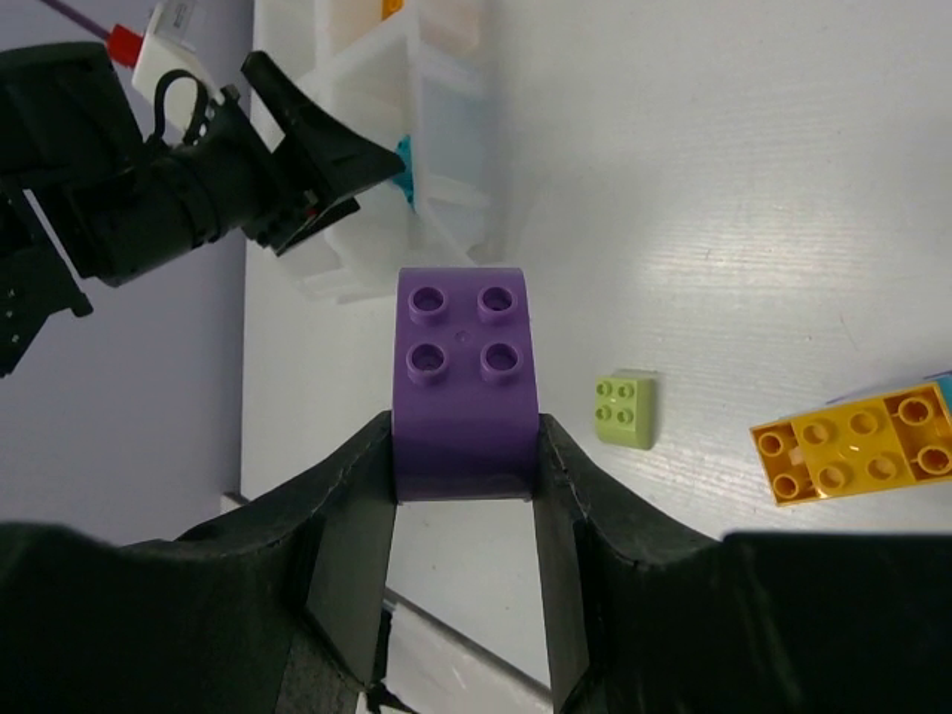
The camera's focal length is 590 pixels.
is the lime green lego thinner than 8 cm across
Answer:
Yes.
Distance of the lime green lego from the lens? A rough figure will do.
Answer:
37 cm.
